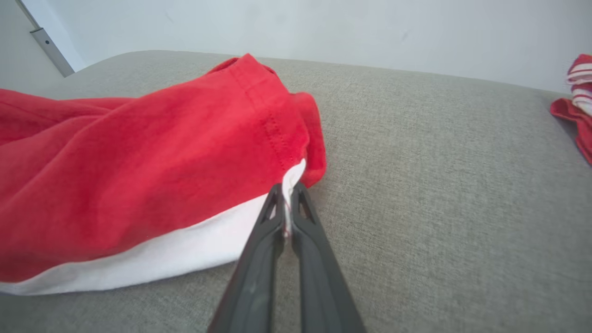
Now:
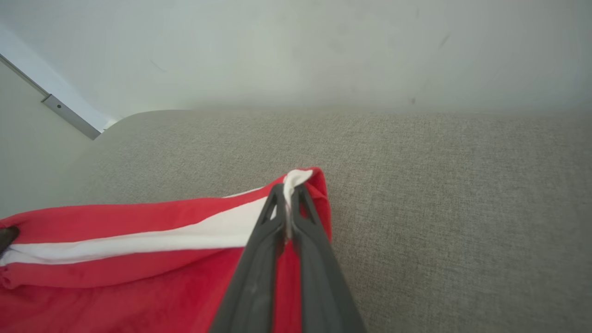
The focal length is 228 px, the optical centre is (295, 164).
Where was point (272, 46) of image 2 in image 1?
[282, 17]
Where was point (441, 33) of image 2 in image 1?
[402, 27]
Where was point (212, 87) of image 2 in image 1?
[219, 46]
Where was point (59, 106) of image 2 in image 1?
[47, 42]
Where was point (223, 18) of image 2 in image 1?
out of view
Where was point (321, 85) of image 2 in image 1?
[313, 56]
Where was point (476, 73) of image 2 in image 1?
[420, 61]
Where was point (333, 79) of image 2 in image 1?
[324, 53]
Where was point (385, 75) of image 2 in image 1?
[361, 54]
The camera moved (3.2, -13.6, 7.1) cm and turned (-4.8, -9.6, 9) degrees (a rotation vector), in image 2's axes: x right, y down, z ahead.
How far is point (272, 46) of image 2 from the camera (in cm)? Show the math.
Same point in image 1: (282, 17)
Lens distortion: small
With the camera's turn undone = (282, 17) rotated by (4.8, 9.6, -9) degrees = (295, -10)
Parallax in y = -10 - 46 = -56 px
Pixels from centre = -10 - 164 = -174 px
Depth = (focal length · move down - pixels from centre · move ahead) / parallax = (228 · (-13.6) - (-174) · 7.1) / (-56) = (-3100.8 - (-1235.4)) / (-56) = -1865.4 / (-56) = 33.3 cm
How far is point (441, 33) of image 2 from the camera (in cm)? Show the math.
Same point in image 1: (402, 27)
Lens distortion: small
With the camera's turn undone = (402, 27) rotated by (4.8, 9.6, -9) degrees = (433, -37)
Parallax in y = -37 - 33 = -70 px
Pixels from centre = -37 - 164 = -201 px
Depth = (focal length · move down - pixels from centre · move ahead) / parallax = (228 · (-13.6) - (-201) · 7.1) / (-70) = (-3100.8 - (-1427.1)) / (-70) = -1673.7 / (-70) = 23.9 cm
